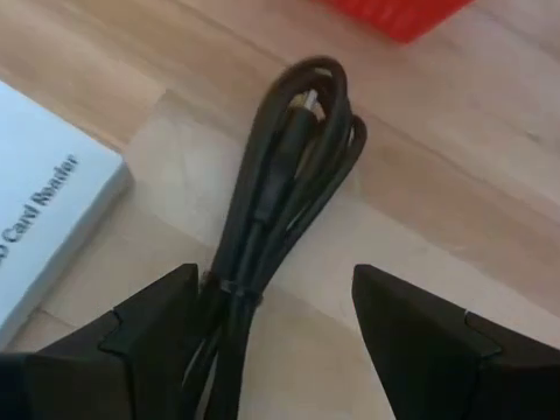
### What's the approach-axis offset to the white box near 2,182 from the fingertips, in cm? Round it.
About 1 centimetre along the axis.

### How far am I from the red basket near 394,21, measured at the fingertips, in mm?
The red basket near 394,21 is 112 millimetres away.

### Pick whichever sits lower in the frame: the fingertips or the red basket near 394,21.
The fingertips are lower in the frame.

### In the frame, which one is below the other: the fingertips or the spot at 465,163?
In the frame, the fingertips are below the spot at 465,163.

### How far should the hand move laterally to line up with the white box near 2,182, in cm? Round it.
Looks like 8 centimetres left.

